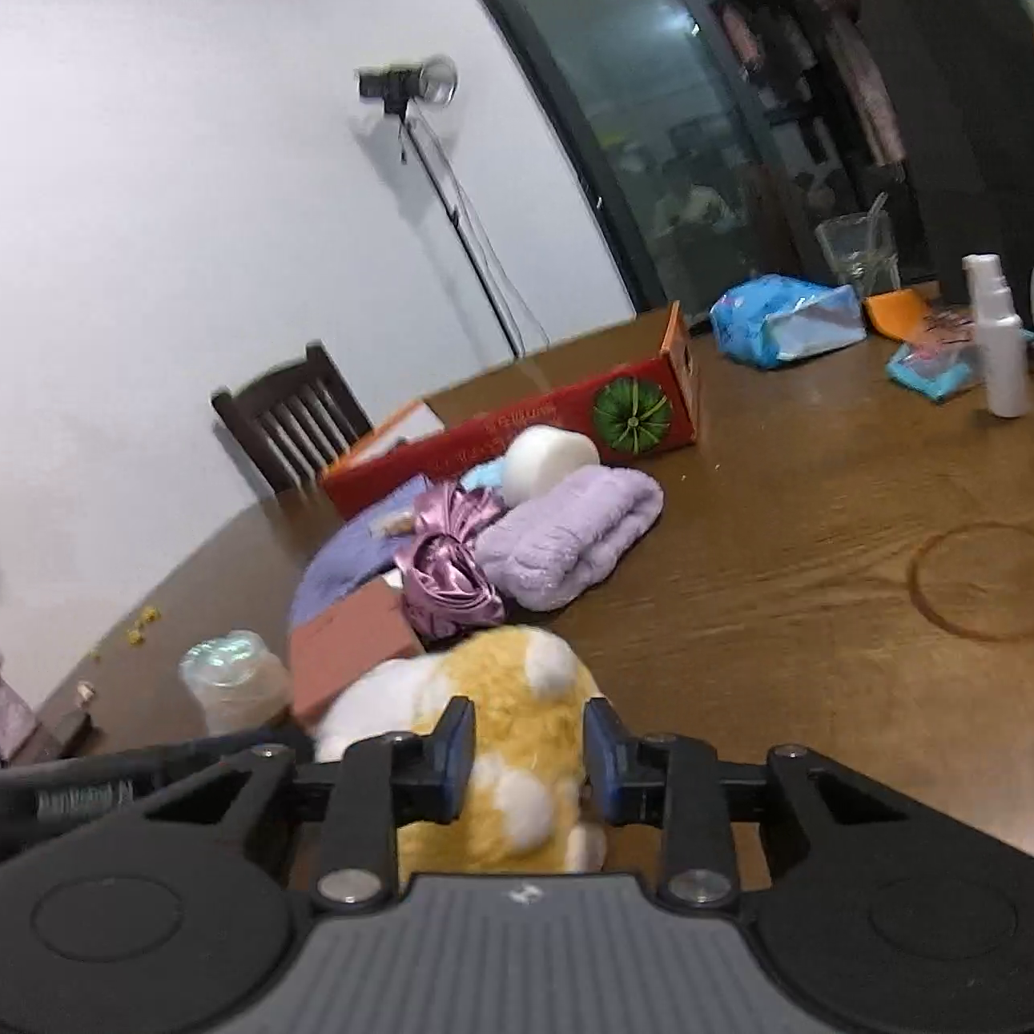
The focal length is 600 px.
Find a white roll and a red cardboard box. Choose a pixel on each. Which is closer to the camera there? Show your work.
White roll: pixel (541, 453), depth ~ 34.0 cm
Red cardboard box: pixel (621, 384), depth ~ 38.5 cm
Compare the depths: 34.0 < 38.5
Closer: white roll
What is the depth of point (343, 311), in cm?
143.7
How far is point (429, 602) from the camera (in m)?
0.297
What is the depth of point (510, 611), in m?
0.314
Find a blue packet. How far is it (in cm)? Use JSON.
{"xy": [773, 319], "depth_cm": 44.3}
